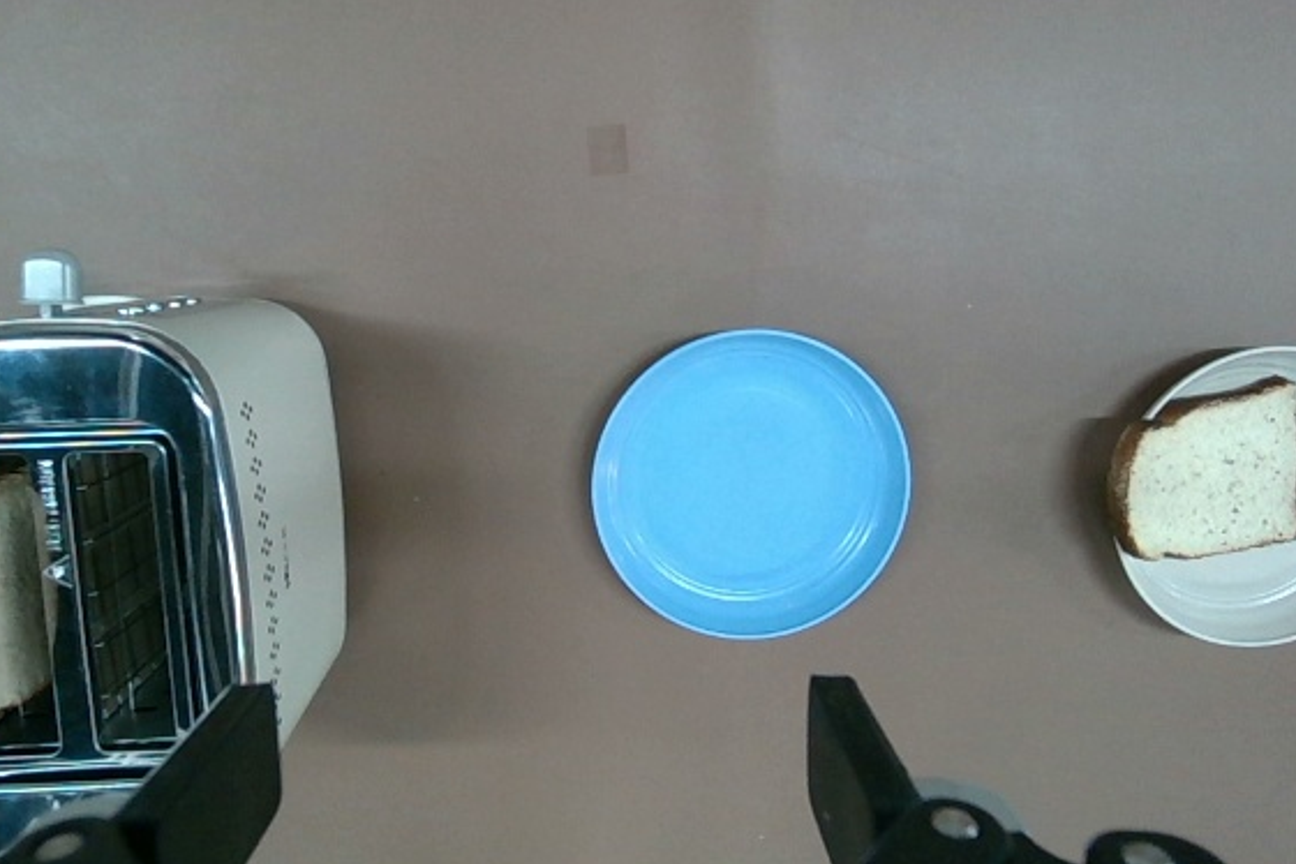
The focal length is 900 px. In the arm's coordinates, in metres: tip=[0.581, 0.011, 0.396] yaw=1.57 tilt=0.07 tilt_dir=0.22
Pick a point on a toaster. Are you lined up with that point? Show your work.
Toaster: pixel (116, 560)
Spot straight below the gripper: (580, 360)
Gap right in the image ≈ -0.216 m
Gap up in the image ≈ -0.065 m
Image right, in the arm's axes = (cos(yaw), sin(yaw)) = (cos(1.57), sin(1.57)) = (0.001, 1.000)
Image up, in the arm's axes = (-sin(yaw), cos(yaw)) = (-1.000, 0.001)
Move = gap right * image right + gap up * image up = -0.216 * (0.001, 1.000) + (-0.065) * (-1.000, 0.001) = (0.065, -0.216) m
Goal = tip + move = (0.581, 0.011) + (0.065, -0.216) = (0.646, -0.205) m
Distance to move = sqrt(0.065^2 + (-0.216)^2) = 0.226 m
Lined up (within 0.02 m)? 0.226 >= 0.02, so no
